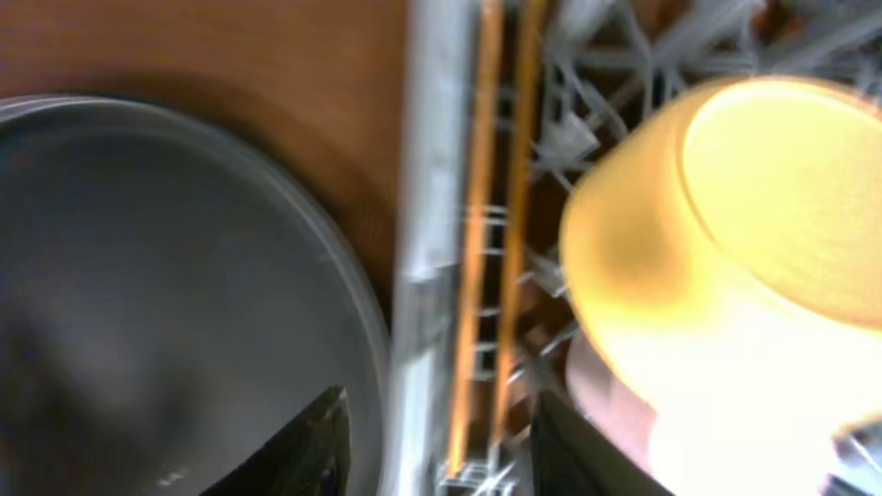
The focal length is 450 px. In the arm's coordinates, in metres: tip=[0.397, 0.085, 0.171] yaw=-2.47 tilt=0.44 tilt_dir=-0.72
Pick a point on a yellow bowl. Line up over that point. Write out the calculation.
Yellow bowl: pixel (729, 236)
Where the gripper would land: (460, 312)
Error right in the picture ≈ 0.070 m
Error up in the picture ≈ 0.038 m
Picture right, in the arm's axes = (cos(yaw), sin(yaw)) = (cos(-2.47), sin(-2.47)) = (-0.783, -0.622)
Picture up, in the arm's axes = (-sin(yaw), cos(yaw)) = (0.622, -0.783)
Move = error right * picture right + error up * picture up = 0.070 * (-0.783, -0.622) + 0.038 * (0.622, -0.783) = (-0.031, -0.073) m
Target = tip + move = (0.397, 0.085) + (-0.031, -0.073) = (0.366, 0.012) m
Distance to move = sqrt((-0.031)^2 + (-0.073)^2) = 0.079 m
Lined up to begin with (within 0.02 m)? 0.079 >= 0.02, so no
